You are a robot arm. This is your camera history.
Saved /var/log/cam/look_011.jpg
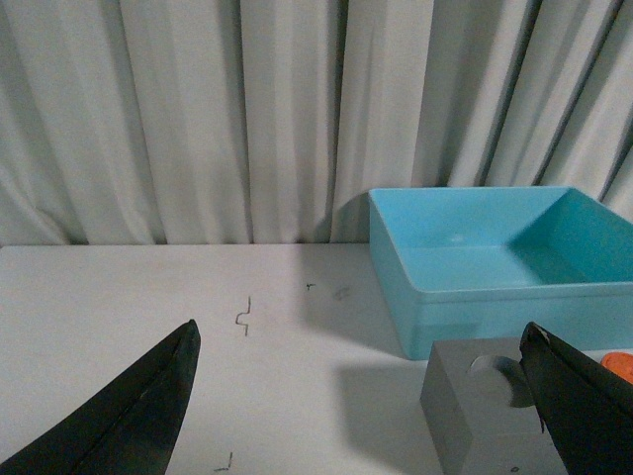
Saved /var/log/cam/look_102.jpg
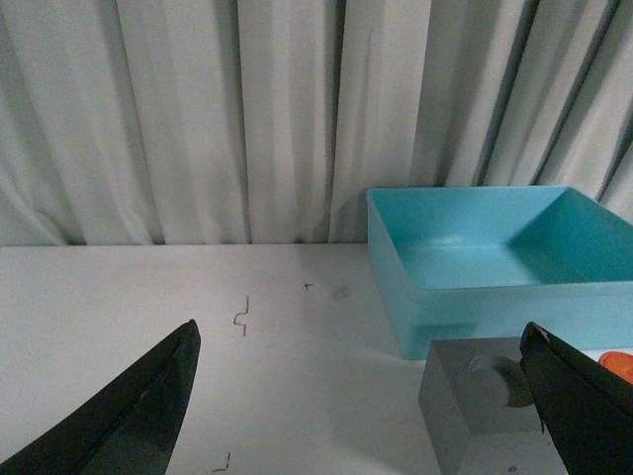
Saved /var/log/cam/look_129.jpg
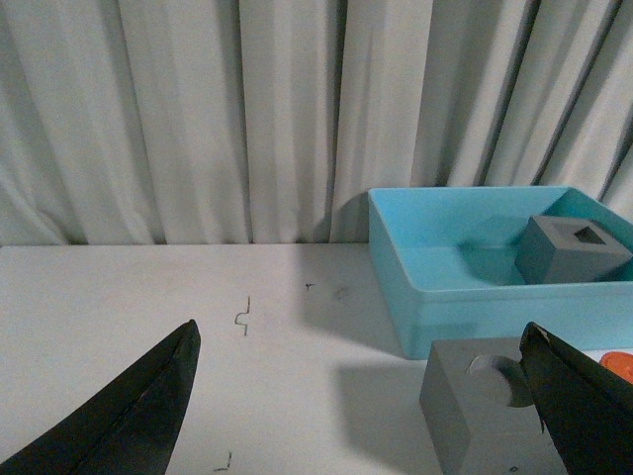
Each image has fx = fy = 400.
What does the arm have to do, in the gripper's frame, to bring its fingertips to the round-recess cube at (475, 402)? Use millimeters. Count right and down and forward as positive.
+108, +175, +113
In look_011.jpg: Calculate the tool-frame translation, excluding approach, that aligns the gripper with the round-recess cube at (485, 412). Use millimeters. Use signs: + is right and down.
+112, +175
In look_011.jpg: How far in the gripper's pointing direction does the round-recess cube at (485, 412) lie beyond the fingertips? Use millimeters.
105
